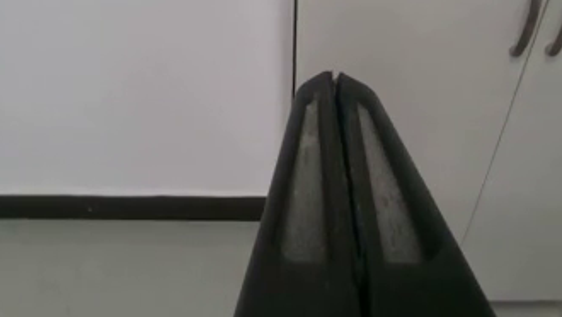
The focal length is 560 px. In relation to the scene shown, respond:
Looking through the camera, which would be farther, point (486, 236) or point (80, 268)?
point (80, 268)

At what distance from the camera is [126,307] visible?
3.396 ft

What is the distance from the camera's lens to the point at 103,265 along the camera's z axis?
109.3cm

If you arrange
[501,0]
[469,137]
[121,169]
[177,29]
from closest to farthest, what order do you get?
[501,0]
[469,137]
[177,29]
[121,169]

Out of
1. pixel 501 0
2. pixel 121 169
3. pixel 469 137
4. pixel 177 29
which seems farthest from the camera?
pixel 121 169

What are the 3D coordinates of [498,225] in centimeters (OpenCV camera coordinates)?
(29.3, 9.0, 75.4)

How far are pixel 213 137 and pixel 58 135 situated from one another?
276 mm

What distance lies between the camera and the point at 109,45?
85.9 cm

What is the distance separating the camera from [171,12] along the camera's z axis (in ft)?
2.682

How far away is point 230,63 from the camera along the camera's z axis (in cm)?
88.7

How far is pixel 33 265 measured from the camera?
109.2 centimetres

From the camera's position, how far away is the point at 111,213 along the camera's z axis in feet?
3.748

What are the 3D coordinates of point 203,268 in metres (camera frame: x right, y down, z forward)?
(-0.147, 0.207, 1.087)

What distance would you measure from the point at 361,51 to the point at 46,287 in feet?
2.670

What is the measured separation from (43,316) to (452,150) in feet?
2.577

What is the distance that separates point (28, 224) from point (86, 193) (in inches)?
5.85

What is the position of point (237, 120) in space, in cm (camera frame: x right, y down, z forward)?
(-7.5, -6.9, 97.6)

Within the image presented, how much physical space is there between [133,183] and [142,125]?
0.160m

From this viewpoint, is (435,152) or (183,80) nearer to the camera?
(435,152)

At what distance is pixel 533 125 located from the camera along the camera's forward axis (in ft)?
2.029

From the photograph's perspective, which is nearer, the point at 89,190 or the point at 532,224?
the point at 532,224

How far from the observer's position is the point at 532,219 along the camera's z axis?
0.744 meters

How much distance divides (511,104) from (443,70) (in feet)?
0.329
